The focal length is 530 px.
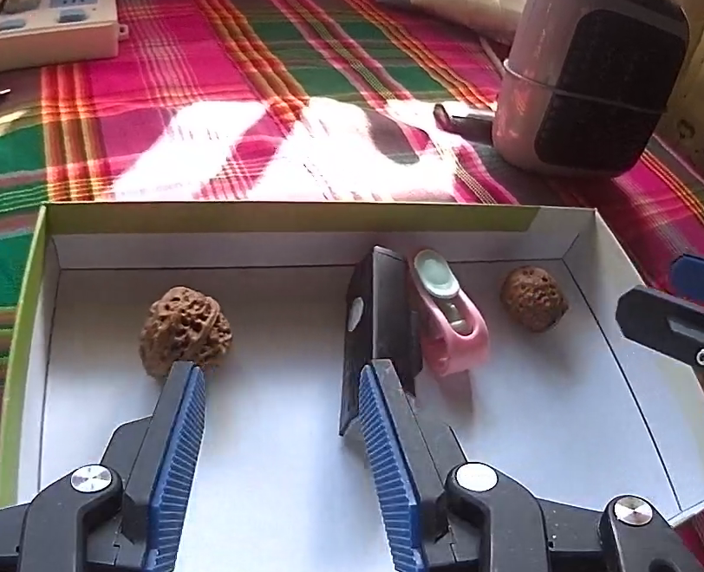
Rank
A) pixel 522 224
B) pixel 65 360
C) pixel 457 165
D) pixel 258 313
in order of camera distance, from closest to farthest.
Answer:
pixel 65 360 < pixel 258 313 < pixel 522 224 < pixel 457 165

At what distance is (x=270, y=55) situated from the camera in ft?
1.114

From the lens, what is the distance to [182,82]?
11.45 inches

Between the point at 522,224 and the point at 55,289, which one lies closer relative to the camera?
the point at 55,289

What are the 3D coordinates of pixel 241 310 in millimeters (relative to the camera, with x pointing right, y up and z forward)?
(-41, -9, 195)

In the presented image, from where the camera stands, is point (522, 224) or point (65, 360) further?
point (522, 224)

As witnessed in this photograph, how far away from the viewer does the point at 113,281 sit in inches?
7.39

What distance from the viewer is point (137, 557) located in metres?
0.066

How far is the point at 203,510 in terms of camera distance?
14.7 centimetres

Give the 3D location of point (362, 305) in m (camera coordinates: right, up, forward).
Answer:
(0.004, -0.007, 0.186)

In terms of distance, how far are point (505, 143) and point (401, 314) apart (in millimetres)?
165

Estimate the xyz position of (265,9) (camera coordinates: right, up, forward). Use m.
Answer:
(-0.066, 0.225, 0.391)

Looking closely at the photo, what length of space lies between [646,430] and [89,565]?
0.223 metres

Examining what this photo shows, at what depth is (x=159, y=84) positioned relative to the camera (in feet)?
0.931

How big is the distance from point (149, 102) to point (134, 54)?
0.065 meters

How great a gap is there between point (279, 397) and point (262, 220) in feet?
0.214

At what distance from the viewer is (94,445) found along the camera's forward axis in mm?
148

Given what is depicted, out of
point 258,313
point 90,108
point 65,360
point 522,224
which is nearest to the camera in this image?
point 65,360

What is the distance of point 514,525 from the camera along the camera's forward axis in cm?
7.2

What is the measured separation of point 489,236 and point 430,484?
0.541 feet

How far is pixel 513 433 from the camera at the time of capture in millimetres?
192

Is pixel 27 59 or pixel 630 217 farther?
pixel 630 217
